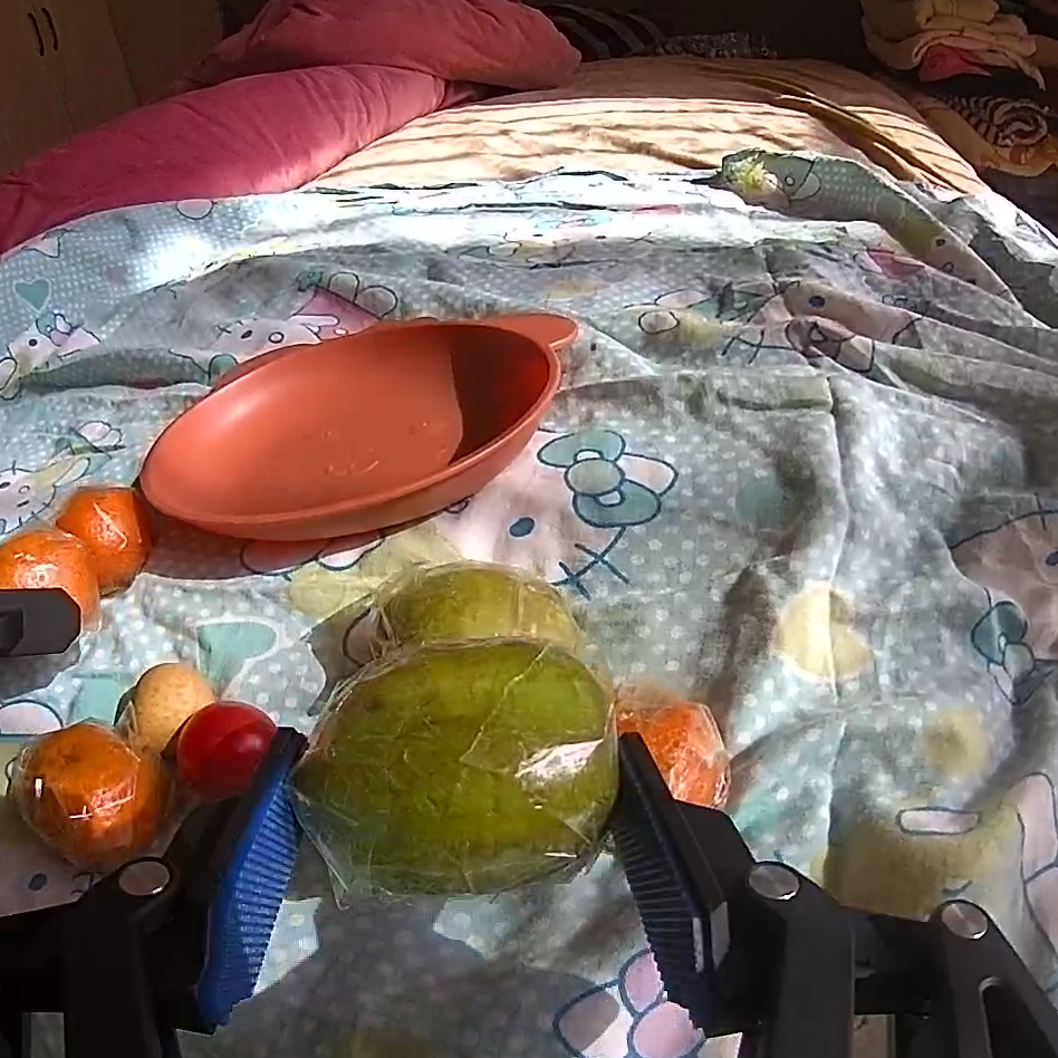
**Does the red round fruit @ column 227, row 740 fall short of being as close to the camera as the green fruit @ column 462, row 766?**
yes

**To guide a person at the camera from the orange @ column 108, row 519 to the green fruit @ column 462, row 766, do I say go right or left?**
right

**Would moving the green fruit @ column 462, row 766 rightward in the camera view bring it horizontally closer to the orange @ column 108, row 519?**
no

**Compared with the orange @ column 108, row 519, does the red round fruit @ column 227, row 740 have more room between it and the photo's bottom edge?**
no

**Should a centred tool travel towards or away from the left side of the frame to grab the red round fruit @ column 227, row 740?**
towards

**With +z pointing forward from the camera, does the green fruit @ column 462, row 766 have the greater z coordinate compared with the orange @ column 108, row 519?**
no

